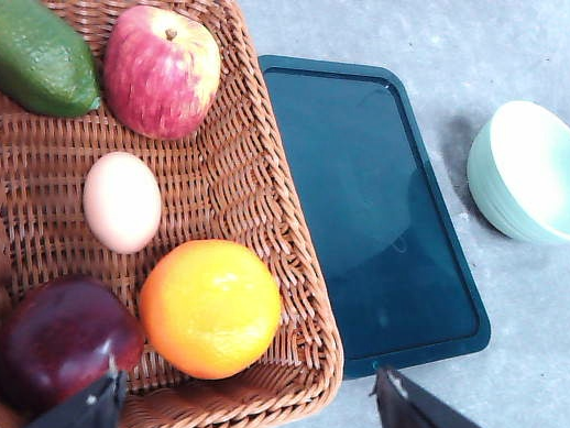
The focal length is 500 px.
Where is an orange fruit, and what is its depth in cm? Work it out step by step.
Location: (209, 307)
Edges: (162, 259), (260, 357)
Span in pixels = √((260 − 162)² + (357 − 259)²) = 139 px
True span ≈ 7.4 cm
Depth = focal length × true span ÷ span in pixels = 500 × 7.4 ÷ 139 = 26.6 cm
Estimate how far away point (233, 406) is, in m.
0.251
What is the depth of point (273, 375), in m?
0.290
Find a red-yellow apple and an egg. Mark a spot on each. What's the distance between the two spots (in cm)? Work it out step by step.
Red-yellow apple: at (162, 70), depth ≈ 28.6 cm
Egg: at (122, 202), depth ≈ 27.8 cm
Difference across the image ≈ 7.9 cm
Depth difference = 28.6 − 27.8 = 0.8 cm
Distance = √(difference across the image² + depth difference²) = √(7.9² + 0.8²) = 7.9 cm
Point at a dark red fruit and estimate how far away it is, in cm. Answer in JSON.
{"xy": [64, 341], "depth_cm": 22.0}
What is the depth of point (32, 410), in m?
0.227
